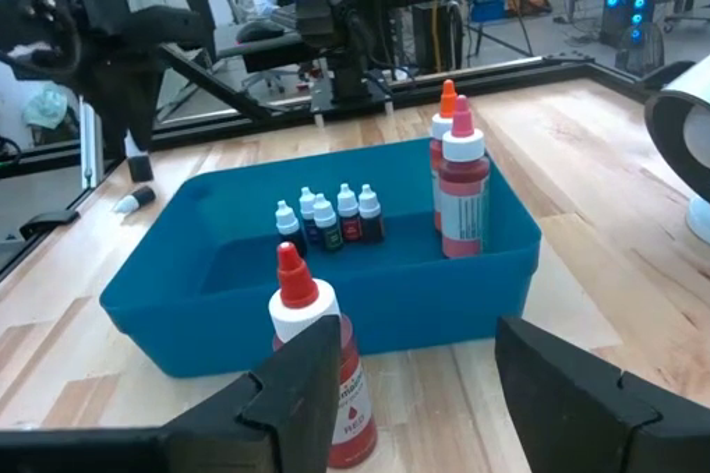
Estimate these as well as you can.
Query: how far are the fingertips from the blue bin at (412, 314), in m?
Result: I'd put it at 0.151 meters.
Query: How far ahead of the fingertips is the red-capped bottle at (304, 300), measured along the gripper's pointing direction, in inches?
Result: About 2.5 inches.
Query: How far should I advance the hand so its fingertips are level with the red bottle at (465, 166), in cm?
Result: The red bottle at (465, 166) is 20.7 centimeters ahead.
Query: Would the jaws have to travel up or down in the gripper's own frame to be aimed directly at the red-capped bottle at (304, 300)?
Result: The gripper should go down.
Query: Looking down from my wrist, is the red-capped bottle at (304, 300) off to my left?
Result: Yes.
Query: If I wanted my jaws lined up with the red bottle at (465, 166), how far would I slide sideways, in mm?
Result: 49 millimeters right, more or less.
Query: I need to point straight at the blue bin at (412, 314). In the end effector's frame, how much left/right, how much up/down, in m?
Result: Move the gripper 0.010 meters right and 0.068 meters down.
